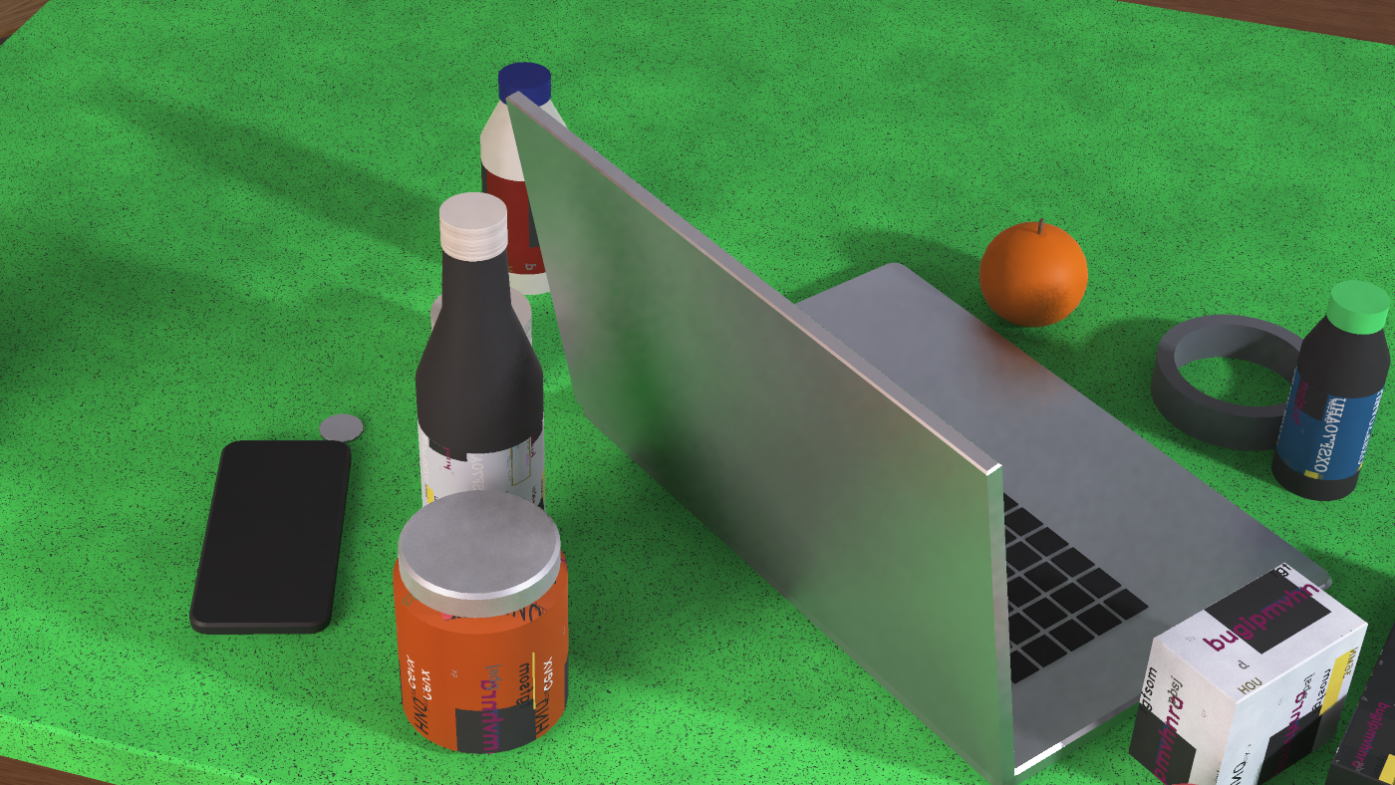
- Please compute the straight-line distance between the phone near <272, 538> and pixel <1359, 384>. Answer in a sentence.
- I'd say 22.4 inches.
- Looking at this photo, what's the depth of the laptop near <887, 468>? Answer in a sentence.
- I'd estimate 37.9 inches.
- Could you estimate how far the bottle near <1334, 395> is from the camera? Tell me briefly.
- Approximately 46.2 inches.
- Which one is more in the foreground, pixel <136, 202> or the phone near <272, 538>? Answer in a sentence.
- The phone near <272, 538> is closer.
- quick q: pixel <1329, 397> under 110 inches from the cam? (Y/N)
- Y.
- How far from the camera would you say pixel <1199, 657> is? Tell me briefly.
- Maybe 39.8 inches.
- Depth check: which is nearer the camera, pixel <841, 395> or pixel <1359, 384>? Answer in a sentence.
- That would be pixel <841, 395>.
- how far away is the bottle near <1334, 395> from the laptop near <887, 468>
Tell me briefly.
- Straight line: 13.0 inches.
